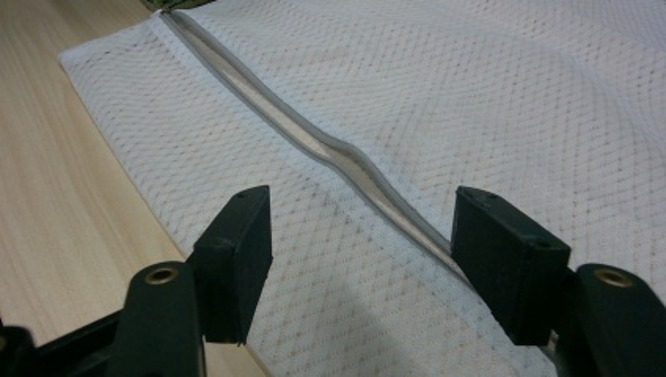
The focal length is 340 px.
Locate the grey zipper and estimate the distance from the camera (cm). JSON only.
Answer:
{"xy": [338, 154], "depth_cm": 18.8}

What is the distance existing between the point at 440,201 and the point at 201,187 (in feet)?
0.396

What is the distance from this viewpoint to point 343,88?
22.2 cm

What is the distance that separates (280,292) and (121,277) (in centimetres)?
6.9

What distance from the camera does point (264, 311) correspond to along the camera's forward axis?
138mm

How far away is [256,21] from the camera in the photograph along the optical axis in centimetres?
26.3

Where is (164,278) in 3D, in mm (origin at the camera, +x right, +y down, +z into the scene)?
(-32, 17, 65)

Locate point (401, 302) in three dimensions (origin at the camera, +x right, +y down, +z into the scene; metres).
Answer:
(0.028, 0.047, 0.141)

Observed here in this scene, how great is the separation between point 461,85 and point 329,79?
0.286ft

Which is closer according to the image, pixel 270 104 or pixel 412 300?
pixel 412 300

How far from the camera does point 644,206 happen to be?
0.170 meters

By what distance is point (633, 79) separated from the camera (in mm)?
234

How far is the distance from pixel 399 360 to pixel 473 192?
0.073m

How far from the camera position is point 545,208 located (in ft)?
0.558

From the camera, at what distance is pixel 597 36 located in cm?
25.8

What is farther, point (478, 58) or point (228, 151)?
point (478, 58)

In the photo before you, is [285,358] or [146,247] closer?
[285,358]

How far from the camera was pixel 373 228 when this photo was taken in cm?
16.1
